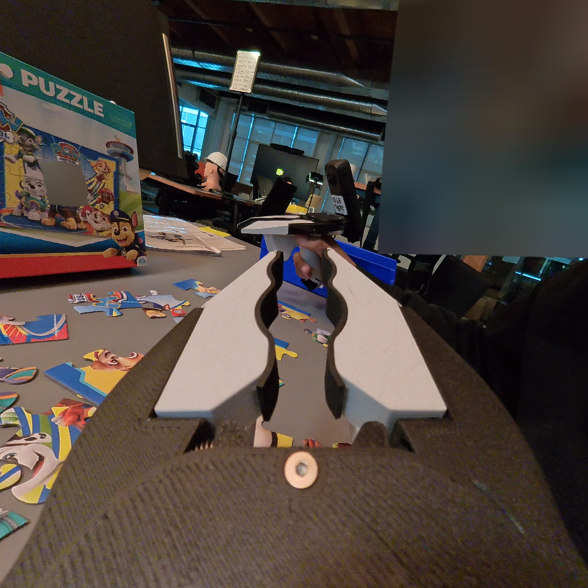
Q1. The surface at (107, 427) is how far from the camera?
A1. 6.4 centimeters

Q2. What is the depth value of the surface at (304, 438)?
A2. 21.9 centimeters

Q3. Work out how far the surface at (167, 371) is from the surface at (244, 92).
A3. 294.1 centimeters

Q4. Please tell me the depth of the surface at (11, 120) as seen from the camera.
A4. 27.3 centimeters

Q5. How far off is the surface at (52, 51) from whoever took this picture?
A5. 34.5 centimeters

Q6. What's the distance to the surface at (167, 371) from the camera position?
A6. 7.5 centimeters

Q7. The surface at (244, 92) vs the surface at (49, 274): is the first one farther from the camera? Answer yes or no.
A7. Yes

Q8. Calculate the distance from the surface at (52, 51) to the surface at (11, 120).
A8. 15.5 centimeters

